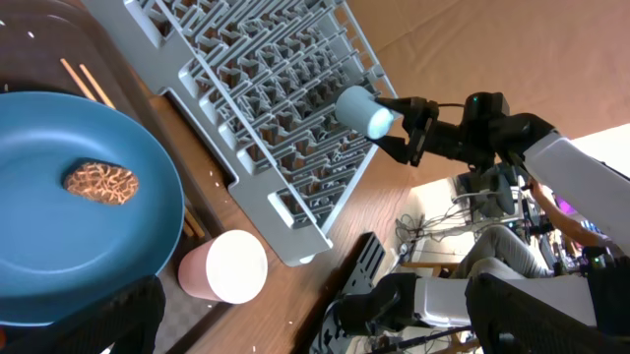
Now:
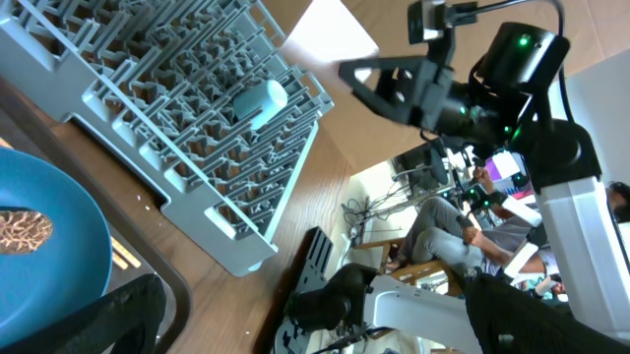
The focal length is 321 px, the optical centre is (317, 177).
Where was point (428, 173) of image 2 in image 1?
[493, 200]
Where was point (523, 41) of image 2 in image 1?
moved
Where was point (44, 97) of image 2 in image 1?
[148, 72]
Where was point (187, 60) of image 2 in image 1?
[270, 52]
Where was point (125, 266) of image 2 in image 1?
[191, 235]
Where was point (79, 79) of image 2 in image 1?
[178, 57]
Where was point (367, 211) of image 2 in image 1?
[421, 230]
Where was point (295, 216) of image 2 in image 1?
[351, 218]
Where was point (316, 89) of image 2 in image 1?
[389, 94]
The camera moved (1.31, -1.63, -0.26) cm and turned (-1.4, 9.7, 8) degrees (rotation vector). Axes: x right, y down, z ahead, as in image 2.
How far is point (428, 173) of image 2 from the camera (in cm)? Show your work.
In image 1: (493, 200)
Lens distortion: small
Without the rotation = (493, 200) rotated by (1.4, -9.7, -8) degrees = (429, 171)
Parallax in y = 171 − 173 = -2 px, too small to triangulate
Estimated depth ≈ 330.5 cm
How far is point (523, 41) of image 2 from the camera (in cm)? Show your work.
In image 1: it moved, so can't triangulate
Estimated depth ≈ 31.1 cm
